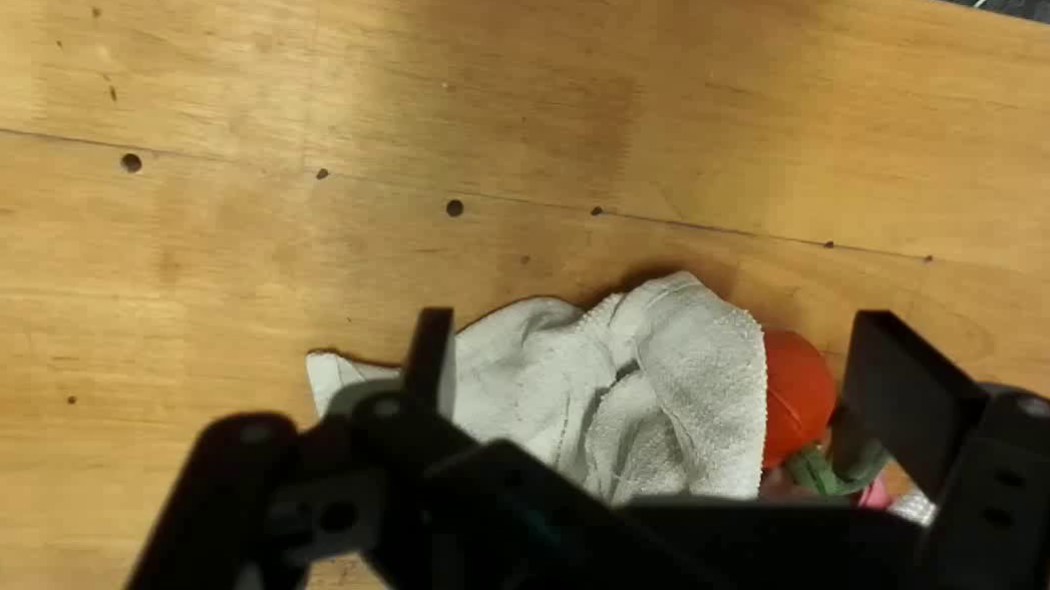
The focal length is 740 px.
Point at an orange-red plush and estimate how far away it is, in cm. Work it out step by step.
Location: (799, 381)
Opposite edges: (799, 448), (801, 336)
Size in pixels = sqrt((801 - 799)^2 + (448 - 336)^2) = 112 px
Actual size: about 5.8 cm
Depth = focal length * actual size / size in pixels = 740 * 5.8 / 112 = 38.3 cm
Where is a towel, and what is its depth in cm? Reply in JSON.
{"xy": [621, 386], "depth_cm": 41.5}
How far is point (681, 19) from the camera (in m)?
0.381
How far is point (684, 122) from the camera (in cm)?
39.8
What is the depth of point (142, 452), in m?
0.407
